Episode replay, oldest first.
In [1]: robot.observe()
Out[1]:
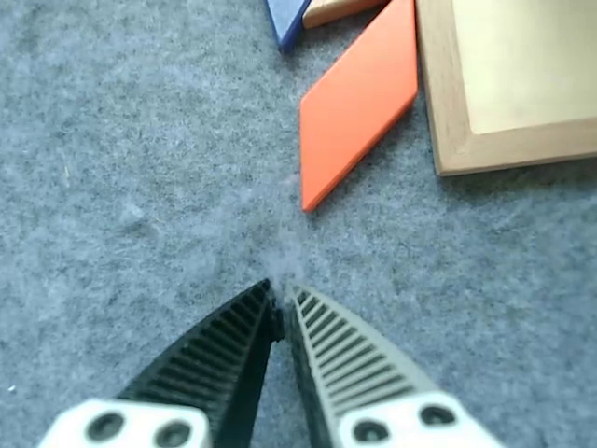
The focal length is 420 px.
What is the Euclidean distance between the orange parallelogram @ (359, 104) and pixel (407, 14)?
around 3.0 cm
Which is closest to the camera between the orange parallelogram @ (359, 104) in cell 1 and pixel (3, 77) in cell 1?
the orange parallelogram @ (359, 104) in cell 1
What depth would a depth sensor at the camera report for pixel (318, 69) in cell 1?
around 13.9 cm
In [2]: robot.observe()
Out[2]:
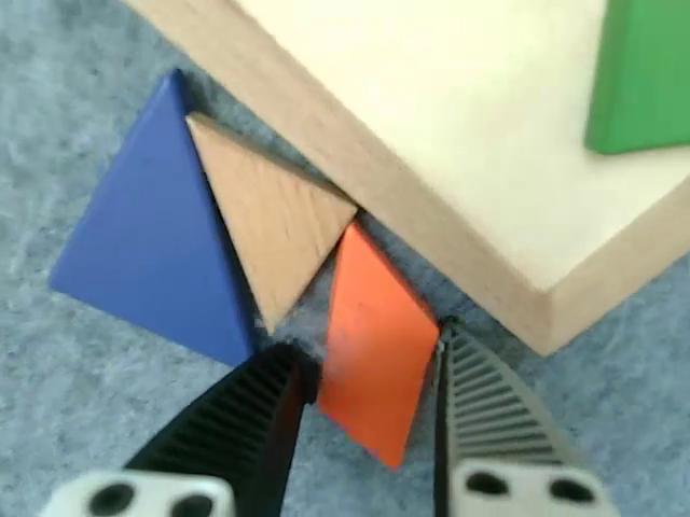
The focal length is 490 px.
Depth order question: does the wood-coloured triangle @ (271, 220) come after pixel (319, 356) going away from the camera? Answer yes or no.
no
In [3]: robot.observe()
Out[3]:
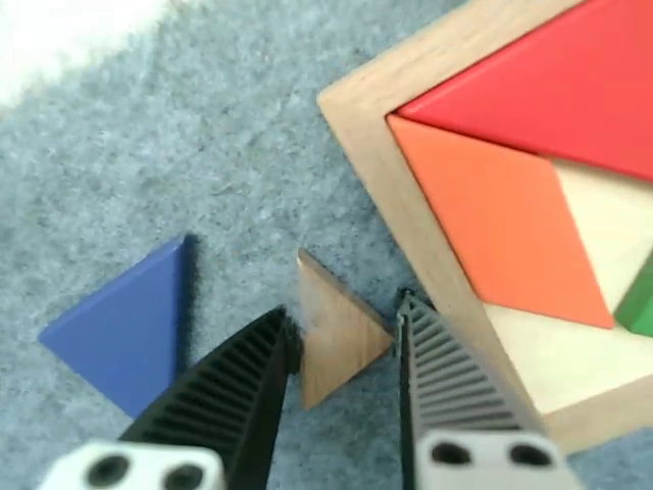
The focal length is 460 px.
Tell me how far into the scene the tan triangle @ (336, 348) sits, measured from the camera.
around 11.9 cm
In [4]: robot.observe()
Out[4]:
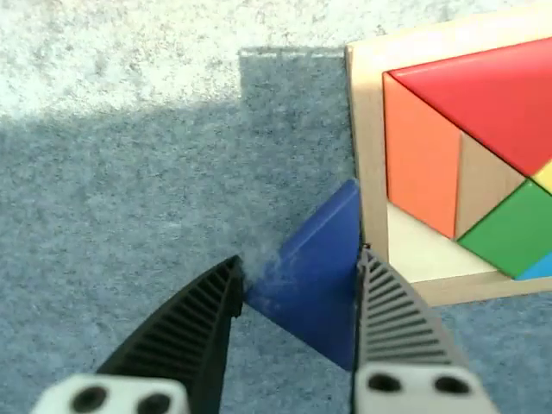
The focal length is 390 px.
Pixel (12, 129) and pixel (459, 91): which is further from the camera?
pixel (12, 129)
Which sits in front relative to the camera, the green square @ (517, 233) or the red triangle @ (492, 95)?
the red triangle
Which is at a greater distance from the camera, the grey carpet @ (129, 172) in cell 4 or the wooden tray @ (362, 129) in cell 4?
the grey carpet
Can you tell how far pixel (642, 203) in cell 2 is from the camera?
around 10.1 cm
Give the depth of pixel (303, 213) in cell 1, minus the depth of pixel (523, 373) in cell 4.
-7.9 cm
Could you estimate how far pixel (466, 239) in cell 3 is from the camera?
around 9.9 cm
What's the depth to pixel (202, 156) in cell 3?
around 10.0 cm
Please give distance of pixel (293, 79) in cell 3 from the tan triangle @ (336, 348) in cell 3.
around 6.6 cm
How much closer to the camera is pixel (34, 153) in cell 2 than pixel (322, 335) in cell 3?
2.8 cm
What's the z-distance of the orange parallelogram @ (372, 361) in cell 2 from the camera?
around 11.0 cm
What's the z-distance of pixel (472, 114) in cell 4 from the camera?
around 13.2 cm
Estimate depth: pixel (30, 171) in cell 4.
around 15.7 cm
